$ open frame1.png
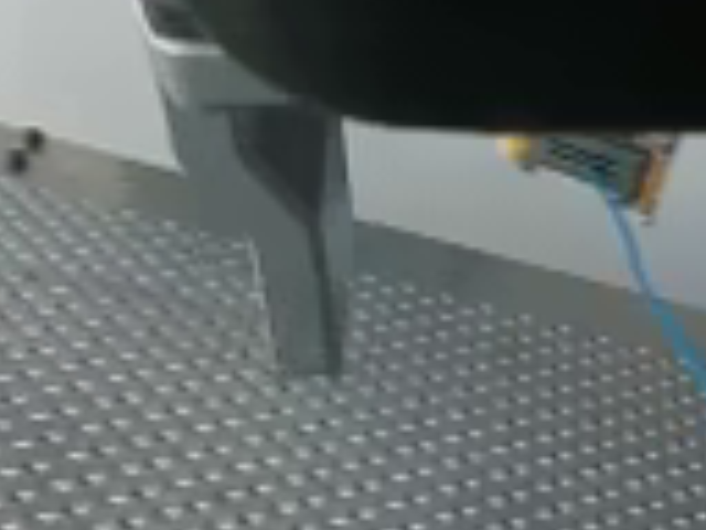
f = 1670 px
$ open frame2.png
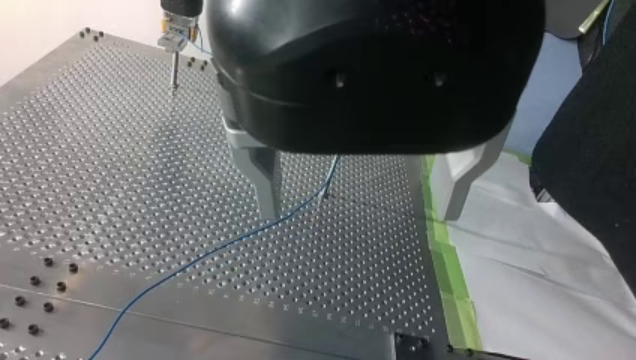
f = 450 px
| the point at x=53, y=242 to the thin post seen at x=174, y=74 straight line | 48.1 cm |
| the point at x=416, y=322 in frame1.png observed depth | 79.5 cm |
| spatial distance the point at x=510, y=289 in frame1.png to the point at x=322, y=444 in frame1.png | 20.1 cm |
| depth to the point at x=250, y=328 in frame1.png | 75.4 cm |
